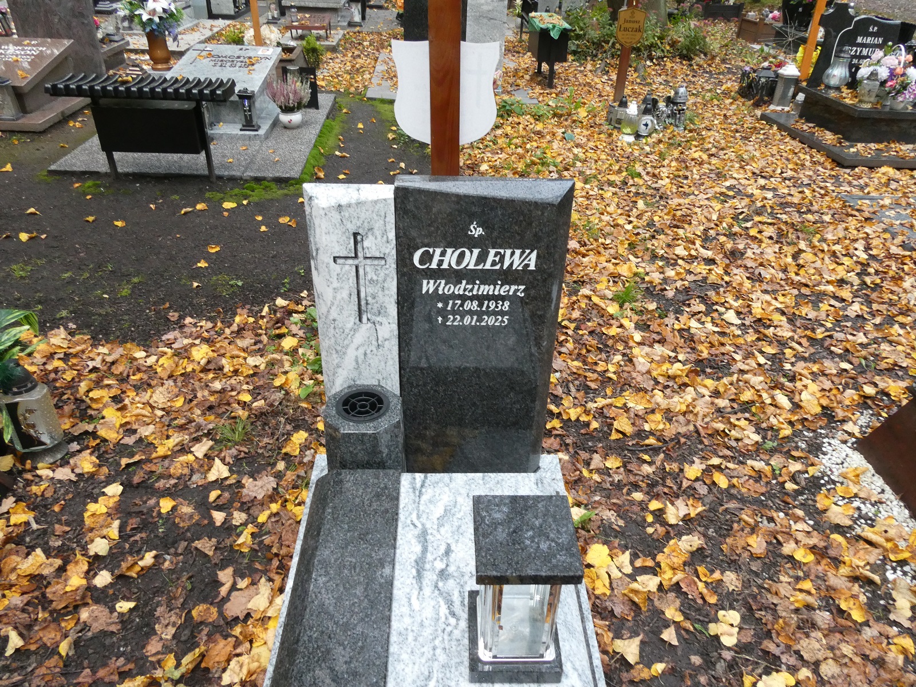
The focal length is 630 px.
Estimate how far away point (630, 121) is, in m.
4.07
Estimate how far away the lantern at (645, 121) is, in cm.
420.0
